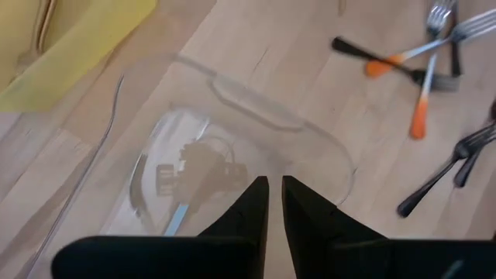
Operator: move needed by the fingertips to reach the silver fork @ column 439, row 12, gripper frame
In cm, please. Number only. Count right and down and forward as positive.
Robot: [24.0, -10.5, 27.3]
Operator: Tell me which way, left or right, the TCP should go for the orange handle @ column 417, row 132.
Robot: right
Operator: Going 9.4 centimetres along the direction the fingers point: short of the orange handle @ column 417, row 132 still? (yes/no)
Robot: yes
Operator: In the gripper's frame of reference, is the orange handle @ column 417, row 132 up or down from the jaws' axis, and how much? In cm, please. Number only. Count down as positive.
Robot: 4.1
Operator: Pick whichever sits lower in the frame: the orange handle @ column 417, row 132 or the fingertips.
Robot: the fingertips
